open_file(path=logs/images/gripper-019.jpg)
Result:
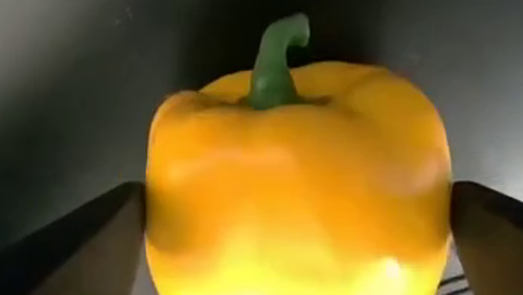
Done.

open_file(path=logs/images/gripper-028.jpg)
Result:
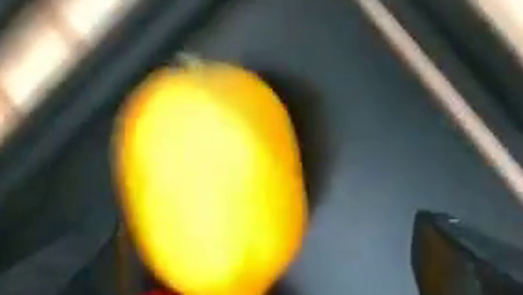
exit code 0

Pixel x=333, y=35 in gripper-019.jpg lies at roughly 14.4 cm from the camera.
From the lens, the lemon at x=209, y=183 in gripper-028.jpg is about 16.7 cm away.
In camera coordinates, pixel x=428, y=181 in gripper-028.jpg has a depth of 20.7 cm.
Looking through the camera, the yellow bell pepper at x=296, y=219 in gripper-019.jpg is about 9.6 cm away.
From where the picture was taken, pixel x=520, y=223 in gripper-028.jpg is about 20.1 cm away.
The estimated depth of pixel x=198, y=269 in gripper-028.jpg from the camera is 17.4 cm.
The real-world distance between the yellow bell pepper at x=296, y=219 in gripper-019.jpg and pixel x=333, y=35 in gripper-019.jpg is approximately 6.8 cm.
